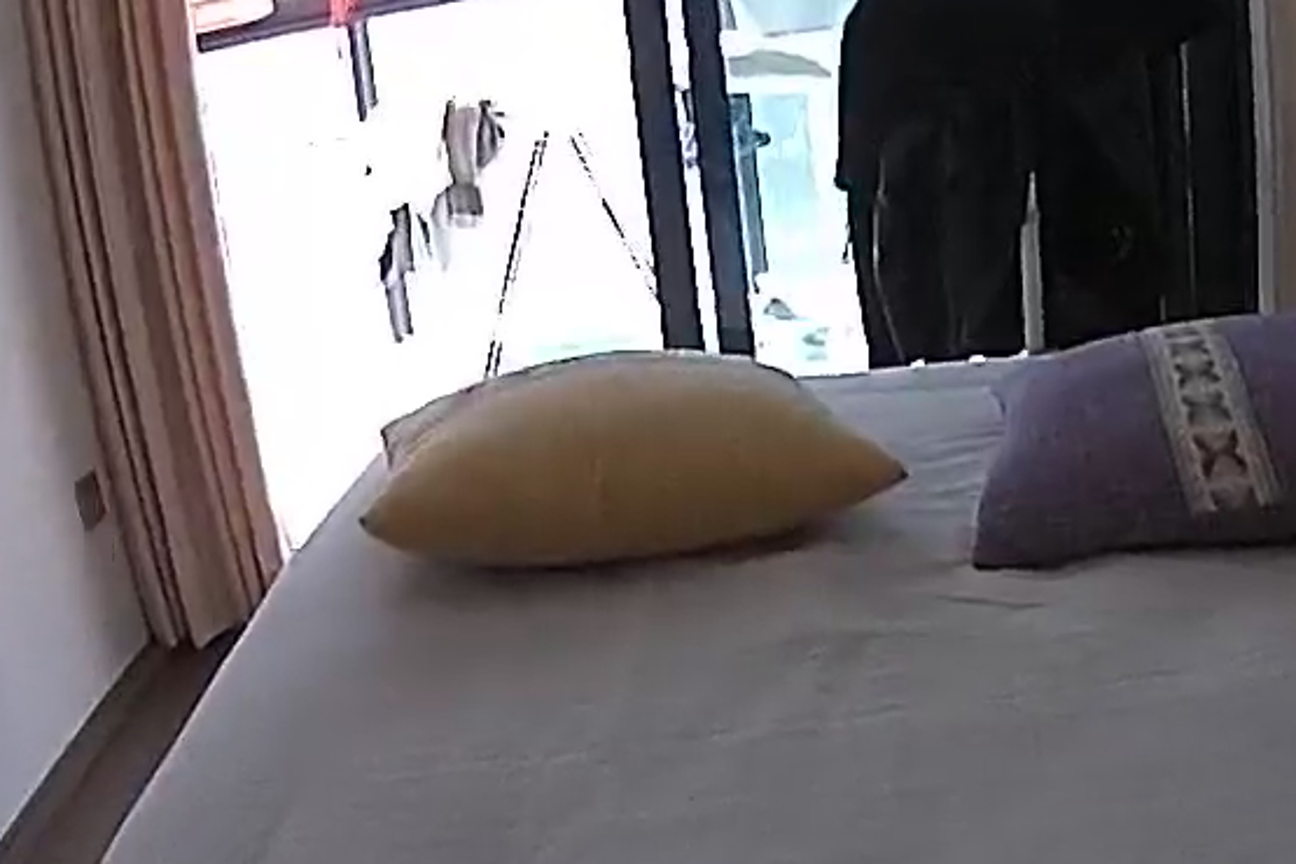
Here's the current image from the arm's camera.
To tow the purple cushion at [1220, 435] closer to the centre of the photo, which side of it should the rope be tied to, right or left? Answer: left
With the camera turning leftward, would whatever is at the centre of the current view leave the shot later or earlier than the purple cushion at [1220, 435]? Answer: later
